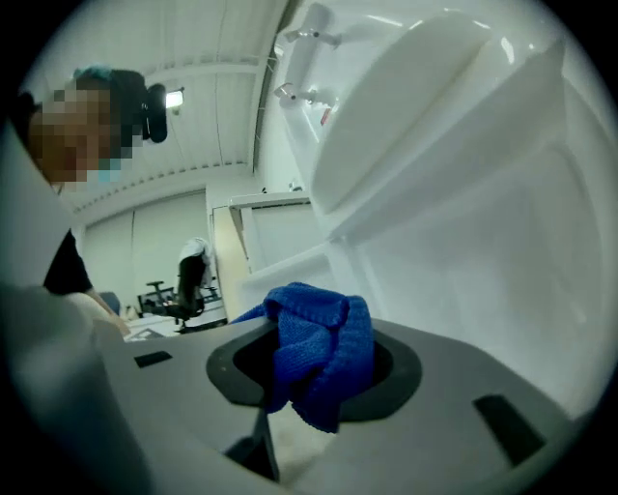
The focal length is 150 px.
Of the surface at <362, 305> and the blue cloth at <318, 353>, the more distant from the viewpoint is the surface at <362, 305>.
Checking the surface at <338, 302> against the surface at <178, 203>, the one with less depth is the surface at <338, 302>.
The distance between the camera and the surface at <281, 334> comes out to 2.9 inches.
The straight-line distance between the surface at <293, 337> and the blue cloth at <318, 353> is 0.7 inches.
Along the camera's viewing axis, the surface at <375, 174> is 4.2 inches out.
